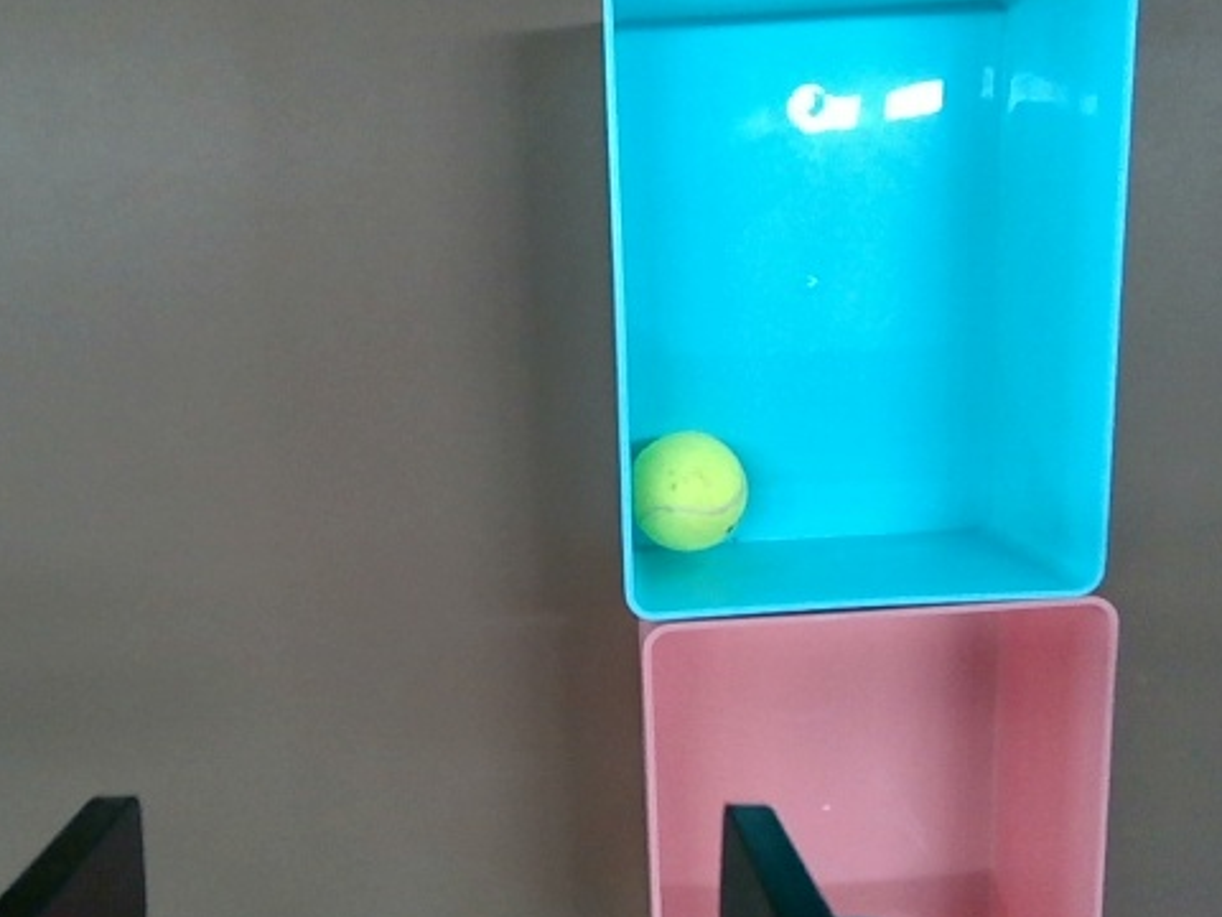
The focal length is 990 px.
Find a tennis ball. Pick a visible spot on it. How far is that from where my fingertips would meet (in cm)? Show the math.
Where the fingertips would meet: at (440, 826), depth ≈ 16.4 cm
Tennis ball: at (688, 475), depth ≈ 52.5 cm
Ahead = object depth - fingertip depth = 52.5 - 16.4 = 36.1 cm
Right of the fingertips ≈ 10.8 cm
Down from the fingertips ≈ -5.6 cm
Straight-line distance = √(ahead² + right² + down²) = √(36.1² + 10.8² + (-5.6)²) = 38.1 cm
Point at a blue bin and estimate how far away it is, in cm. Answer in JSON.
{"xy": [869, 120], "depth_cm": 54.8}
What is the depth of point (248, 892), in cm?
63.5
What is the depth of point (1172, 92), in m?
0.545
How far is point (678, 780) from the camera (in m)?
0.617
